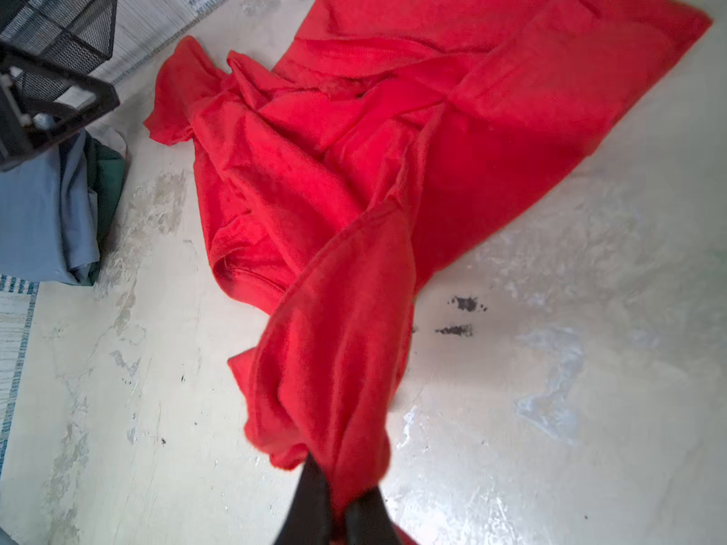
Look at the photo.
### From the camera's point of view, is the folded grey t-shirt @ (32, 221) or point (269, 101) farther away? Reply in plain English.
It would be the folded grey t-shirt @ (32, 221).

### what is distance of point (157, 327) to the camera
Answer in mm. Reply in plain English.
343 mm from the camera.

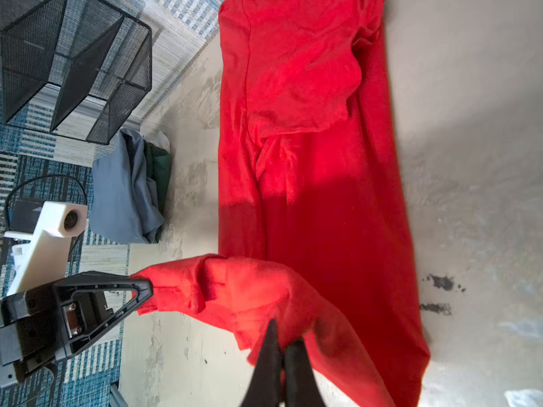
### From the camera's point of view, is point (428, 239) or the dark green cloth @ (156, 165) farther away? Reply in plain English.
It would be the dark green cloth @ (156, 165).

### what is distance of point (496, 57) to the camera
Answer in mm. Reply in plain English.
144 mm from the camera.

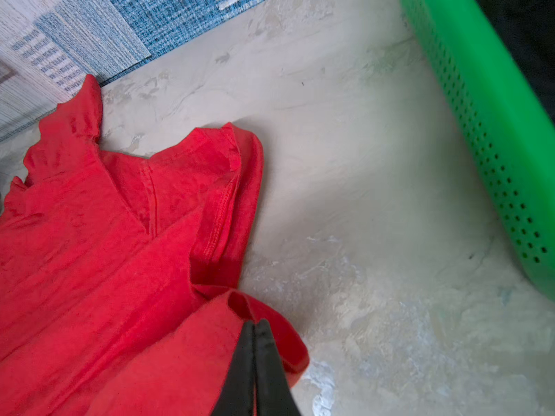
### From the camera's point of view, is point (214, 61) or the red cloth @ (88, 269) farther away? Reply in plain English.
It would be point (214, 61).

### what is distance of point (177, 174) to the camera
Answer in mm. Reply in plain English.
267 mm from the camera.

